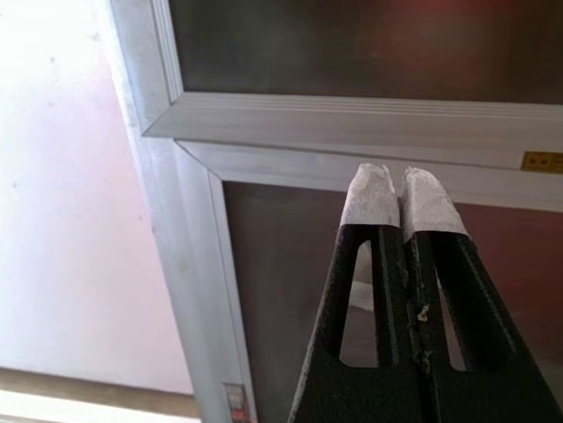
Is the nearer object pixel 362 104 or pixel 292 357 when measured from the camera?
pixel 362 104

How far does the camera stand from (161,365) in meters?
1.069

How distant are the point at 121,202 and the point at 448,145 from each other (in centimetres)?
53.9

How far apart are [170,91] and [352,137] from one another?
0.135 metres

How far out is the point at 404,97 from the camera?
403 millimetres

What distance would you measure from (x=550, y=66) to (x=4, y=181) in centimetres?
73.8

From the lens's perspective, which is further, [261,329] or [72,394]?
[72,394]

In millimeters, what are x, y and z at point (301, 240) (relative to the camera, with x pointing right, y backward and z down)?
(18, -493, 24)

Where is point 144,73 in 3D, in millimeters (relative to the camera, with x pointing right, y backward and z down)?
(-95, -427, -97)

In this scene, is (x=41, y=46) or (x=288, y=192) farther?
(x=41, y=46)

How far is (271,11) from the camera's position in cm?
38.0

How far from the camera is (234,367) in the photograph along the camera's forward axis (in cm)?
62.4

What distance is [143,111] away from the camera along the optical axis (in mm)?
447

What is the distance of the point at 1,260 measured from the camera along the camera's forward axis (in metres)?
0.968

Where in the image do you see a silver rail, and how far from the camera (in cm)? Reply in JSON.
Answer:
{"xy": [490, 135], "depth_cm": 38.9}

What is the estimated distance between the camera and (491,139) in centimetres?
39.0

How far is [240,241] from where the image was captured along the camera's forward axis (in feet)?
1.667

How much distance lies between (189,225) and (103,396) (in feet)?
2.532
